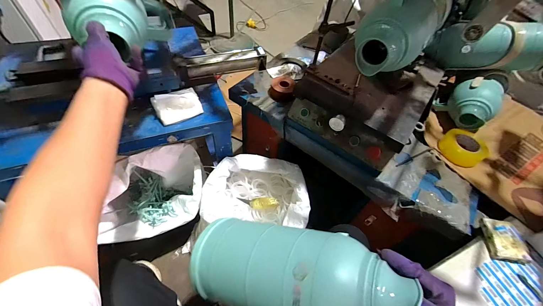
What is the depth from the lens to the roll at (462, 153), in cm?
79.5
